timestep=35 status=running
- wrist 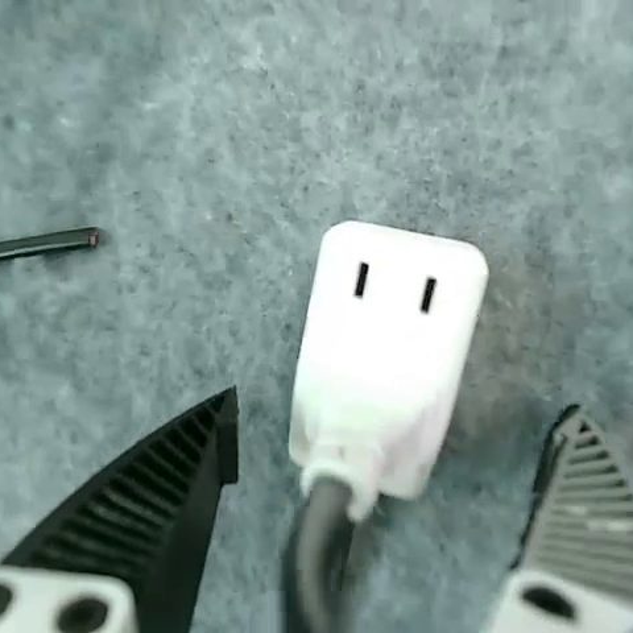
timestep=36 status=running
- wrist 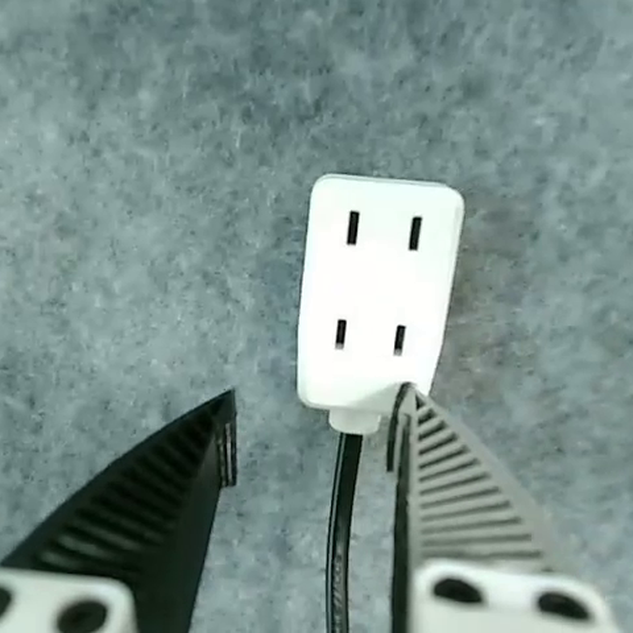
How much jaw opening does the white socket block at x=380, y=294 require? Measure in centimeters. 2.9
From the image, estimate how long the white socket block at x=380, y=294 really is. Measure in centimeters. 4.7
